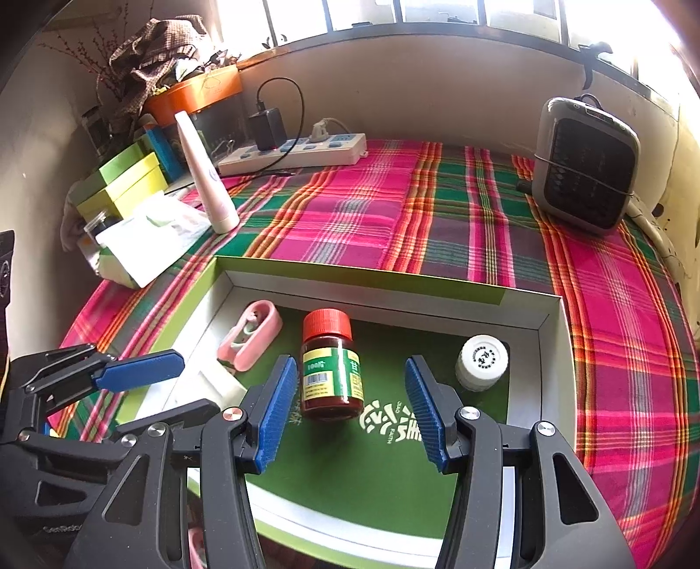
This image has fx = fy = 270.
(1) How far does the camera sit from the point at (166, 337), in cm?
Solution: I'd estimate 15 cm.
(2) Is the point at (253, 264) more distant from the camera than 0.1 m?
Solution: Yes.
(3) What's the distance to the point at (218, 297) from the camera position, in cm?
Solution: 20 cm, roughly.
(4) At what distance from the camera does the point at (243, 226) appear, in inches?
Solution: Roughly 11 in.
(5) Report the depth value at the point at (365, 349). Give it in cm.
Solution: Around 16 cm.
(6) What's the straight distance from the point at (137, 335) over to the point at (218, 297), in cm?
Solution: roughly 11 cm
